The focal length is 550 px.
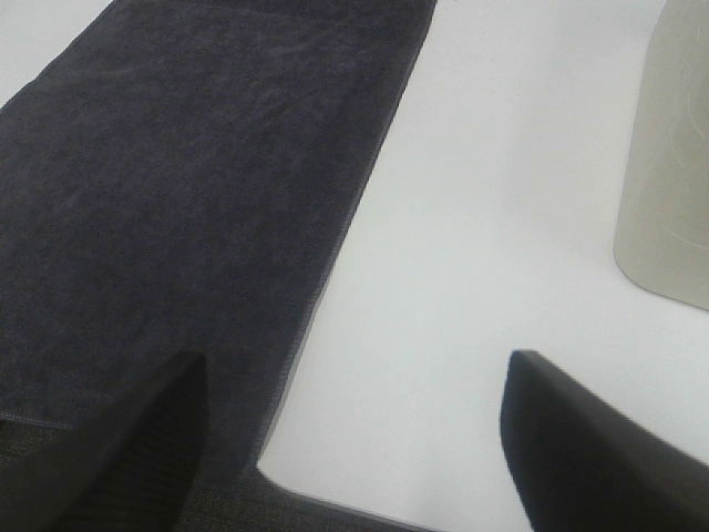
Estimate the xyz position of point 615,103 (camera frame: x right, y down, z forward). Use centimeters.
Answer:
(23.0, -12.7, 49.4)

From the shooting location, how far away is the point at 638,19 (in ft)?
1.855

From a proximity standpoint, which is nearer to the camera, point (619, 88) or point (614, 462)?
point (614, 462)

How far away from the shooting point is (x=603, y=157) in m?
0.457

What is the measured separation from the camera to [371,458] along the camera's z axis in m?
0.319

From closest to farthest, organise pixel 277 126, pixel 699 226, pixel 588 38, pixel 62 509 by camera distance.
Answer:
pixel 62 509, pixel 699 226, pixel 277 126, pixel 588 38

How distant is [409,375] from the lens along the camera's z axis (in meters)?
0.347

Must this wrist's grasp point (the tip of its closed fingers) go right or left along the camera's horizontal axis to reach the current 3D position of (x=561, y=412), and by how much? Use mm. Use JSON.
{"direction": "right", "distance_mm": 34}

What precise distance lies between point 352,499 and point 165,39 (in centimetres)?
43.3

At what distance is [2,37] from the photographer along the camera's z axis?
1.692 feet

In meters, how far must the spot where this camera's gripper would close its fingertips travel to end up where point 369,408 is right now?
0.225

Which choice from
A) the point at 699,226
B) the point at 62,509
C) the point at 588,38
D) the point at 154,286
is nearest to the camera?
the point at 62,509

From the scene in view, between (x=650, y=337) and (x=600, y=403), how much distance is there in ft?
1.040

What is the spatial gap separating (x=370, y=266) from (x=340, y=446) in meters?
0.124

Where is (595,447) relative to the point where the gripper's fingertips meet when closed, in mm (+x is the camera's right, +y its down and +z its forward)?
(35, -2, -38)

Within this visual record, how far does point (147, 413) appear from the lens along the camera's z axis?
8.9 cm

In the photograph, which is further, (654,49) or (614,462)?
(654,49)

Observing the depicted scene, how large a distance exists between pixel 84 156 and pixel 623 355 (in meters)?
0.416

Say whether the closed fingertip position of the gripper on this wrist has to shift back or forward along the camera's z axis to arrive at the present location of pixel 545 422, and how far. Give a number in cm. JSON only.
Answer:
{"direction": "back", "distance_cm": 2.1}

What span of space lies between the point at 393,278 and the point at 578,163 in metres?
0.191

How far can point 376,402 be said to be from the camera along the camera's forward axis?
337 mm

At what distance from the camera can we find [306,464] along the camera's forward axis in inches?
12.43

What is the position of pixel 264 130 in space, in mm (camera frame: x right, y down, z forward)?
(-75, -97, 460)

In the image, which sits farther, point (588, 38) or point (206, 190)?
point (588, 38)

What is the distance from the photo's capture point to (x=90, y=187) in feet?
1.376

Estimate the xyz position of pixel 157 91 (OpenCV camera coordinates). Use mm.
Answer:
(-170, -134, 481)
